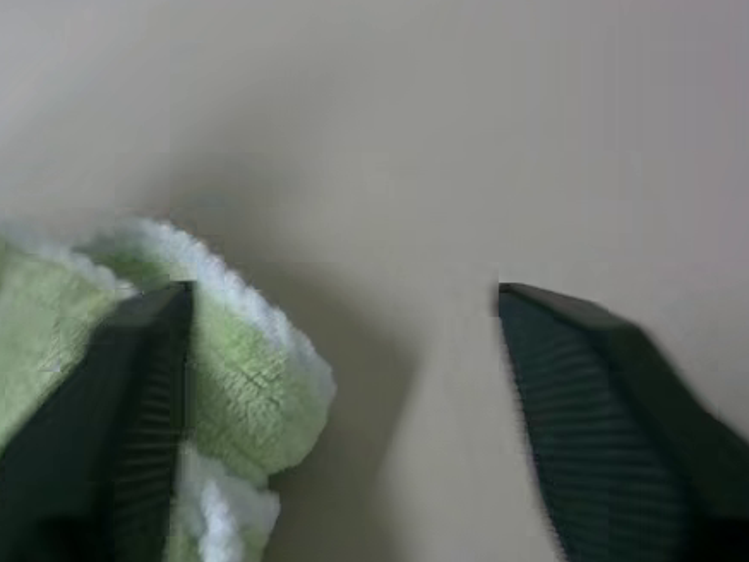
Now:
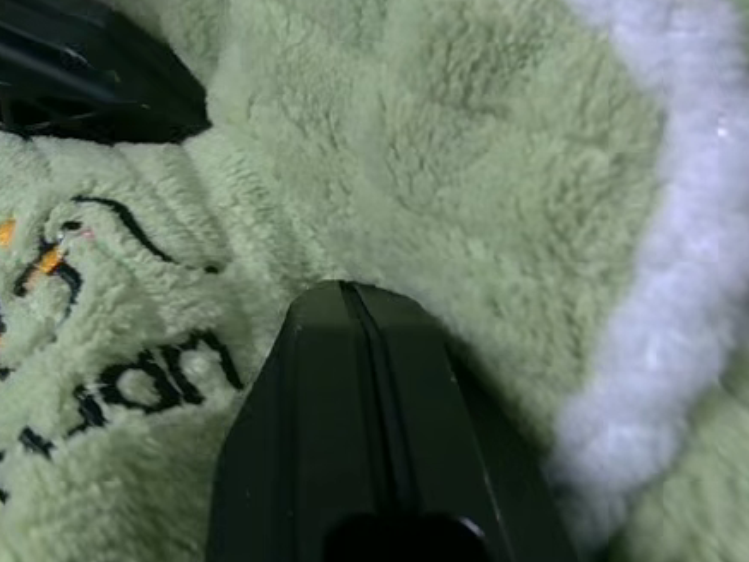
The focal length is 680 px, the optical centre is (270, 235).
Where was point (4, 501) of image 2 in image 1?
out of view
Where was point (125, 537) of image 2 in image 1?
out of view
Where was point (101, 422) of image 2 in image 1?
out of view
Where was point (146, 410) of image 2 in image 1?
out of view
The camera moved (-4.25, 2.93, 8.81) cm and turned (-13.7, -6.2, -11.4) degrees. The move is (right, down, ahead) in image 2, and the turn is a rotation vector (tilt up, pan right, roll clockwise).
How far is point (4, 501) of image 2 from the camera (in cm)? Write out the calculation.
Match in image 1: out of view, so can't triangulate
Estimated depth ≈ 7.0 cm
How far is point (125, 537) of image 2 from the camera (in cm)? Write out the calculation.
Match in image 1: out of view, so can't triangulate
Estimated depth ≈ 6.3 cm
